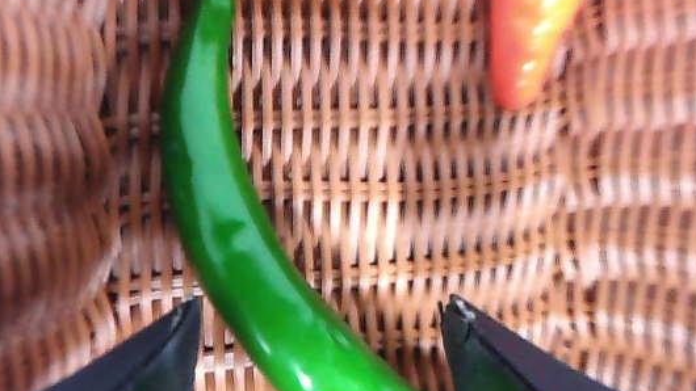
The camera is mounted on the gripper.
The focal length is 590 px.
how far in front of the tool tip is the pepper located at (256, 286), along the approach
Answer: 1.6 centimeters
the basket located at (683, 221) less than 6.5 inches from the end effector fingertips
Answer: yes
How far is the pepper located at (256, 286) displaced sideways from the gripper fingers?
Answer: left by 1.6 centimeters
